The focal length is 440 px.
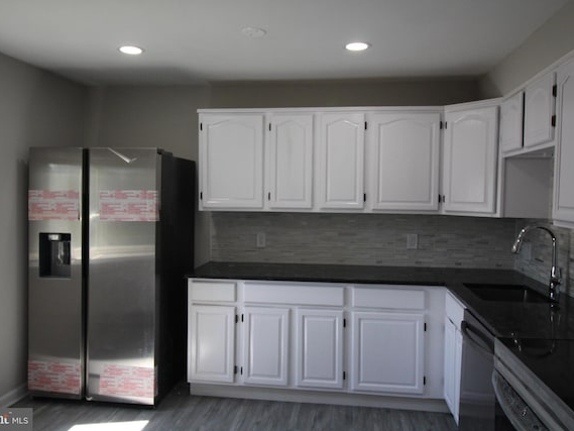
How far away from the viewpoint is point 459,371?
8.29 ft

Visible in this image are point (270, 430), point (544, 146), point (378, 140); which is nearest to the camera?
point (544, 146)

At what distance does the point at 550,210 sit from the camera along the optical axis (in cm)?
274

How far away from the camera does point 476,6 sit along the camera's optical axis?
214 centimetres

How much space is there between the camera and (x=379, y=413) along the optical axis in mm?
2987

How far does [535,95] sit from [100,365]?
311 cm

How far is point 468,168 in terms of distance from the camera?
3.02 m

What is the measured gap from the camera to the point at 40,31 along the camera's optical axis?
8.31 feet

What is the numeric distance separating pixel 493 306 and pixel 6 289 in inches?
119

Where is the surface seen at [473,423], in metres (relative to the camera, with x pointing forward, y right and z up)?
(2.08, 0.87, -0.97)

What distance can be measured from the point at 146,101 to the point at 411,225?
95.8 inches

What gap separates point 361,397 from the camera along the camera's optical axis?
3.08m

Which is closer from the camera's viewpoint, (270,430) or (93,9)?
(93,9)

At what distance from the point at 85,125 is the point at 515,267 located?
12.2ft

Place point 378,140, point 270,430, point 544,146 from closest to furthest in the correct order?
point 544,146, point 270,430, point 378,140

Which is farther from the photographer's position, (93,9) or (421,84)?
(421,84)

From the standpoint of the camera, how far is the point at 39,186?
302 cm

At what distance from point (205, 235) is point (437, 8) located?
240 centimetres

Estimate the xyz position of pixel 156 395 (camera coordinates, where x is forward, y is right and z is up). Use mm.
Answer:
(2993, -879, -1213)

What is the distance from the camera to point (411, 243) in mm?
3517

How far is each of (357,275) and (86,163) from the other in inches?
79.3

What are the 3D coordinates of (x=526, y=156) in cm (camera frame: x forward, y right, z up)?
(274, 148, 36)
